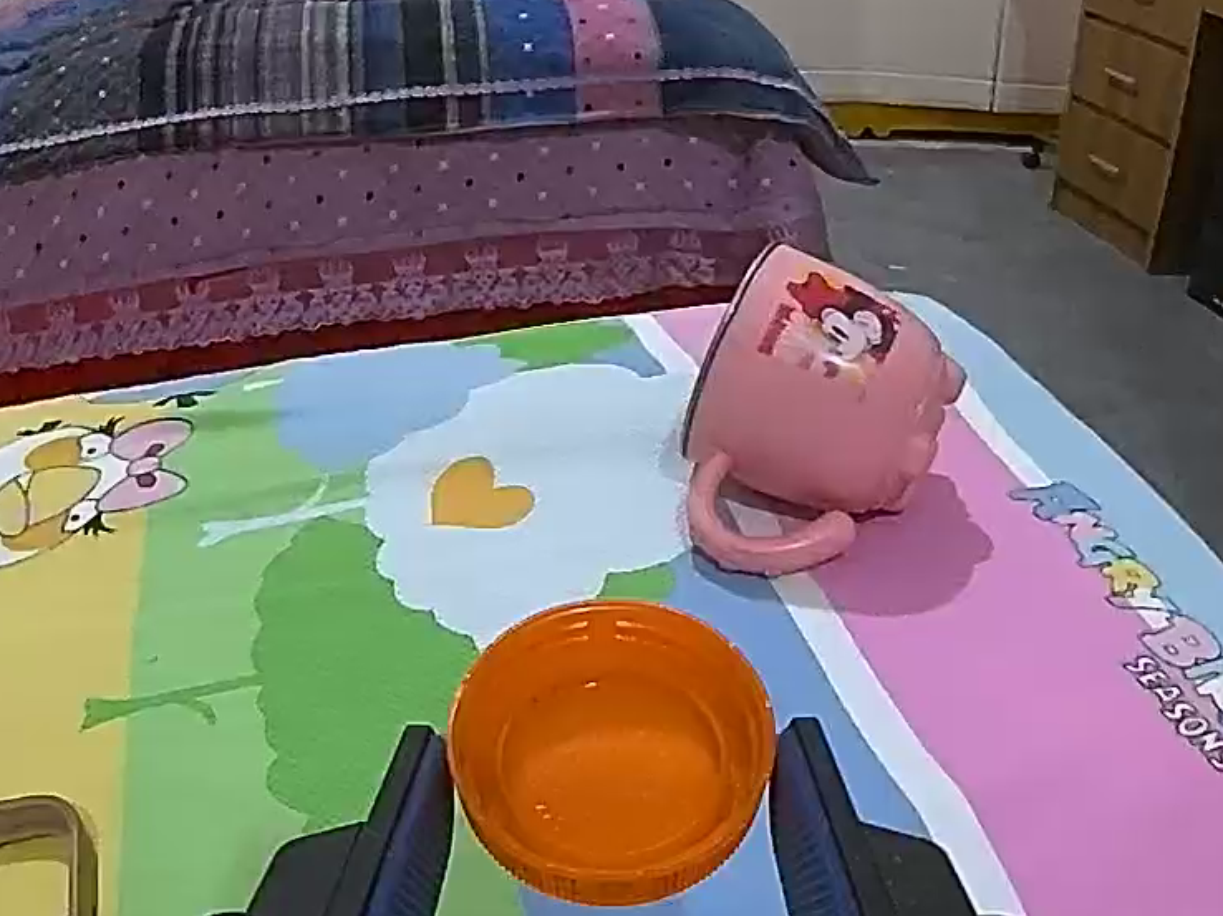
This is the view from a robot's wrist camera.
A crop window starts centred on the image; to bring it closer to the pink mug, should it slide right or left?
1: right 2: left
1
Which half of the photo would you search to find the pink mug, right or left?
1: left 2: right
2
